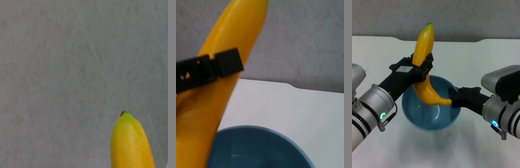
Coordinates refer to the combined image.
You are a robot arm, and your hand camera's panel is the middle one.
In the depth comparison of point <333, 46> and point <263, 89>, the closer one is point <333, 46>.
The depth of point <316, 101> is 52.1 centimetres.
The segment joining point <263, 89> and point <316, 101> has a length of 16.9 centimetres.
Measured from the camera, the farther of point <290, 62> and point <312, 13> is point <290, 62>.
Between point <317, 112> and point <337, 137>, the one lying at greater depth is point <317, 112>.
